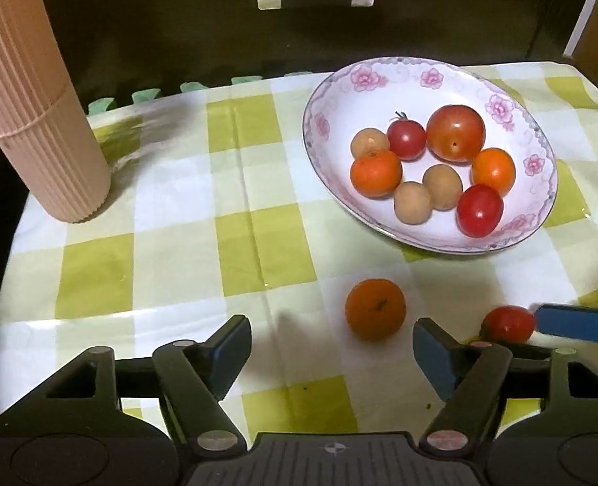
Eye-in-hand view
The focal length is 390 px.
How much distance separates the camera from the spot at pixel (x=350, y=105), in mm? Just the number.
284
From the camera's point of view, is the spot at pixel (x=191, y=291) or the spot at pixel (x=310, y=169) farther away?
spot at pixel (x=310, y=169)
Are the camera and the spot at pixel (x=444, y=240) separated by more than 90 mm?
yes
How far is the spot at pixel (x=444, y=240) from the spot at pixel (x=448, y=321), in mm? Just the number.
49
